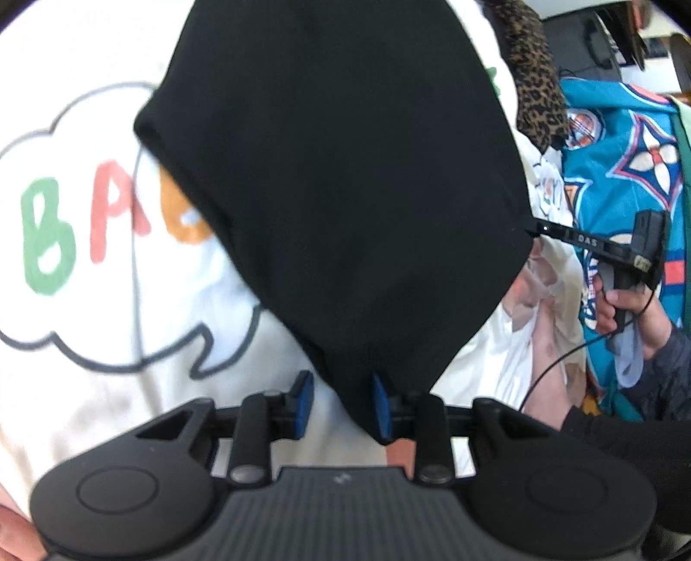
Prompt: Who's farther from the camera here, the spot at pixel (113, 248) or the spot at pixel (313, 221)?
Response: Between the spot at pixel (113, 248) and the spot at pixel (313, 221), the object deeper in the scene is the spot at pixel (313, 221).

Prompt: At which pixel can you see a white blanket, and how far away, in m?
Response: (108, 409), 0.093 metres

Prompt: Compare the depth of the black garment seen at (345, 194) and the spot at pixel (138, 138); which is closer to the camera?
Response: Between the black garment seen at (345, 194) and the spot at pixel (138, 138), the lens is nearest to the spot at pixel (138, 138).

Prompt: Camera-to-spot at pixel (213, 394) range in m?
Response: The spot at pixel (213, 394) is at a depth of 0.123 metres.

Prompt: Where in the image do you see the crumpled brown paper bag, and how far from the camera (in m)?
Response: This image doesn't seem to have a crumpled brown paper bag in it.

